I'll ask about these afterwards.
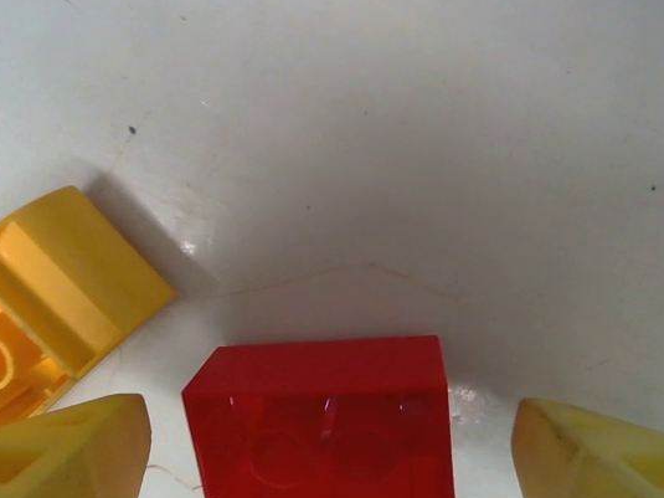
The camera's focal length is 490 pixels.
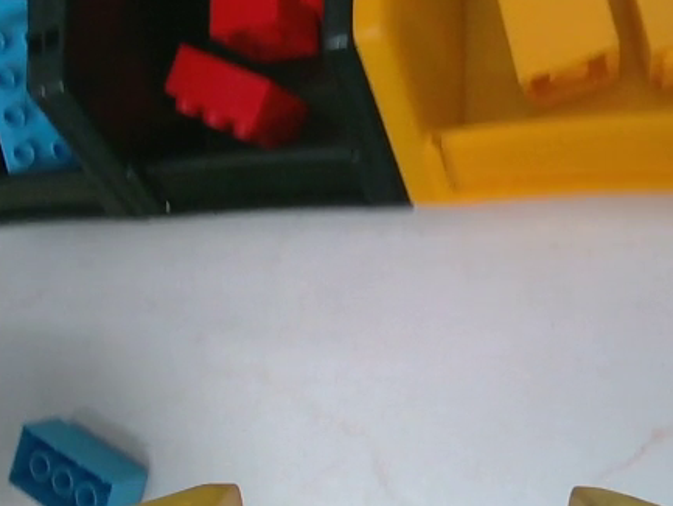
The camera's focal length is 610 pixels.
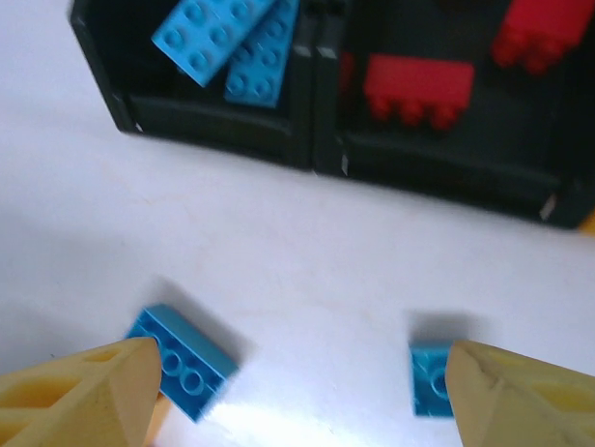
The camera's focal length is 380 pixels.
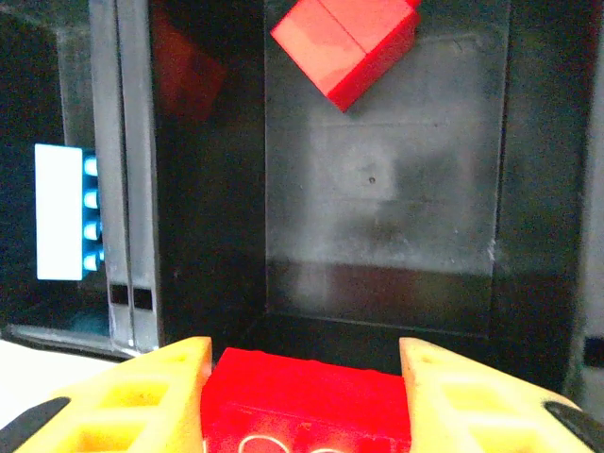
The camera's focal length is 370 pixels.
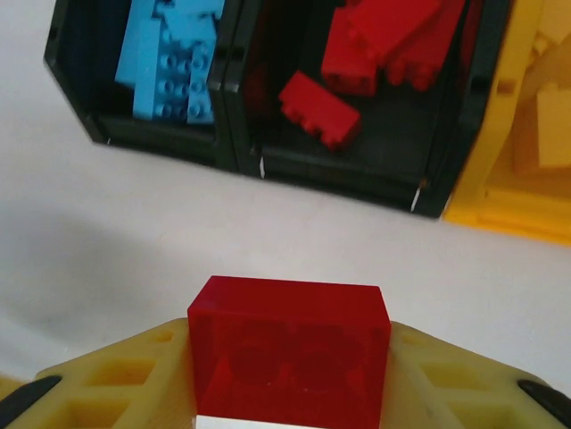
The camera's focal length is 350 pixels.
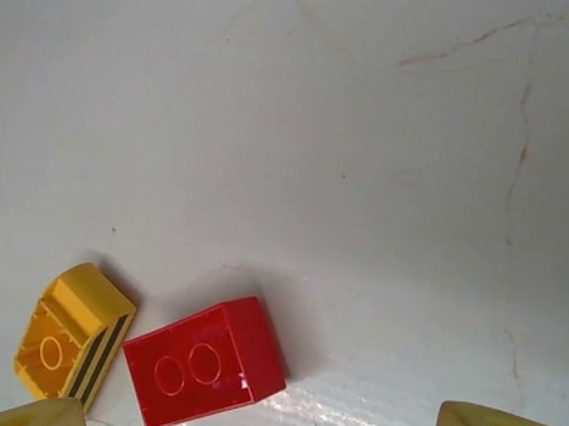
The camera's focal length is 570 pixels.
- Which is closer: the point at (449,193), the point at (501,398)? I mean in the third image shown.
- the point at (501,398)
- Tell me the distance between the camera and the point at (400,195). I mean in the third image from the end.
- The camera is 15 centimetres from the point at (400,195).
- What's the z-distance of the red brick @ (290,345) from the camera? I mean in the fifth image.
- It's roughly 8 centimetres from the lens.
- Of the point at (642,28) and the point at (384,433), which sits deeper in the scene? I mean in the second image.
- The point at (384,433) is further.
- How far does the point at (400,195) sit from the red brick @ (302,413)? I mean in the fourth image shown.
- roughly 11 centimetres
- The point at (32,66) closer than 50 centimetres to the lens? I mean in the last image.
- Yes
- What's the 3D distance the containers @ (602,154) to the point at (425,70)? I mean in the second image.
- Looks like 6 centimetres.
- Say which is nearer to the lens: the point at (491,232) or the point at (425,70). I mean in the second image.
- Pretty sure it's the point at (425,70).
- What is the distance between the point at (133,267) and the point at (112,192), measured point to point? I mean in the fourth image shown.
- Straight line: 2 centimetres.
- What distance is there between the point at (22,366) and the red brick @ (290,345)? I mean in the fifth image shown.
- ~33 centimetres
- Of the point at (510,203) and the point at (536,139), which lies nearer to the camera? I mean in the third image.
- The closer one is the point at (510,203).
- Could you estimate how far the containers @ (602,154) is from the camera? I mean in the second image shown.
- Roughly 18 centimetres.
